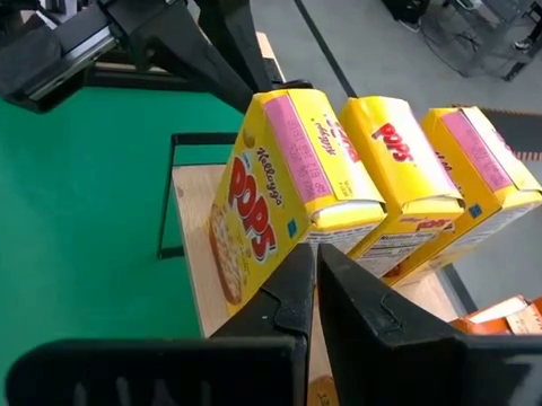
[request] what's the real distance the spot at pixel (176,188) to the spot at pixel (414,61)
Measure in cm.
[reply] 296.4 cm.
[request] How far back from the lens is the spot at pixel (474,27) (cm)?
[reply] 293.9 cm.
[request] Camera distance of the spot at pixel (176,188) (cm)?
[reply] 27.2 cm.
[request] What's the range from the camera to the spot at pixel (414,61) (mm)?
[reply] 2767 mm.
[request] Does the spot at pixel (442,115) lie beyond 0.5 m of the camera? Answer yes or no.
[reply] No.
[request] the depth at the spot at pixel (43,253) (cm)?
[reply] 36.0 cm.
